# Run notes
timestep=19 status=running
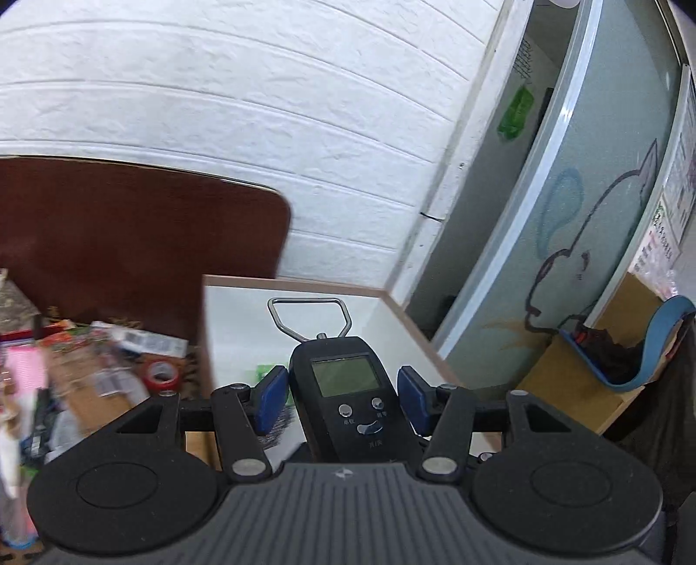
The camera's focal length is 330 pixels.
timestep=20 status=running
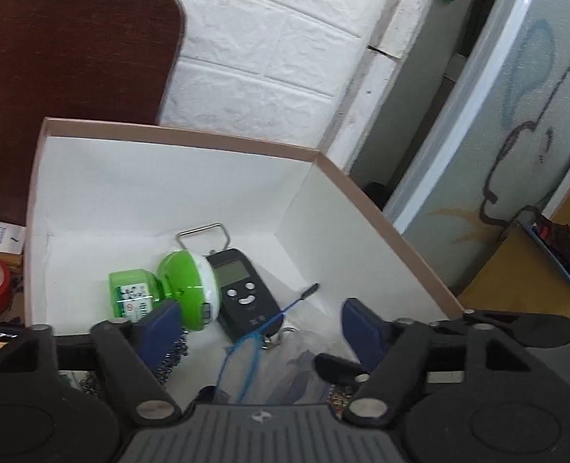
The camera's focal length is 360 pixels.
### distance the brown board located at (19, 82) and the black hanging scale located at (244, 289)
Measured in 3D, the distance from the brown board located at (19, 82) to the black hanging scale located at (244, 289) is 24.6 cm.

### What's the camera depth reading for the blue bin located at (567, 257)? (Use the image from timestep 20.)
The blue bin located at (567, 257) has a depth from the camera of 63.1 cm.

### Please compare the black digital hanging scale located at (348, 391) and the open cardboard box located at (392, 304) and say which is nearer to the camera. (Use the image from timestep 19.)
Between the black digital hanging scale located at (348, 391) and the open cardboard box located at (392, 304), the lens is nearest to the black digital hanging scale.

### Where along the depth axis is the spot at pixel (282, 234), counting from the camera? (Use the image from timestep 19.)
The photo places the spot at pixel (282, 234) at a depth of 37.6 cm.

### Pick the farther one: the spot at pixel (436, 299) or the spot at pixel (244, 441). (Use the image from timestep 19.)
Of the spot at pixel (436, 299) and the spot at pixel (244, 441), the more remote from the camera is the spot at pixel (436, 299).

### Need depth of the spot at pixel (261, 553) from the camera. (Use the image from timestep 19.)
The distance between the camera and the spot at pixel (261, 553) comes out to 3.7 cm.

